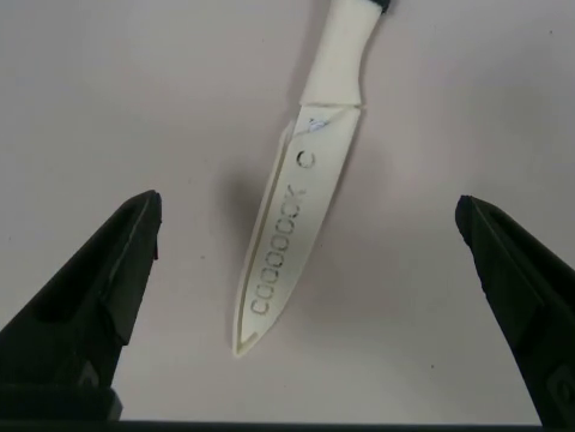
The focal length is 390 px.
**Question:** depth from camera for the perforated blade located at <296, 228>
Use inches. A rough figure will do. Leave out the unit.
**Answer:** 6

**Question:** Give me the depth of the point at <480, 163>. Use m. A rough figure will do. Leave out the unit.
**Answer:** 0.15

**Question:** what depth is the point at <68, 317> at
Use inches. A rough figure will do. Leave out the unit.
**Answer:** 3

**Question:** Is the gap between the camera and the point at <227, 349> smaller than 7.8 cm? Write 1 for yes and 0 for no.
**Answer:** 0

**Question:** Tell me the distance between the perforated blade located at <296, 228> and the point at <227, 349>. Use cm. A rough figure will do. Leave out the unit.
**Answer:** 6

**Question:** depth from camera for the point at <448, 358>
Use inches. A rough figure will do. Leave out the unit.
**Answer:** 6

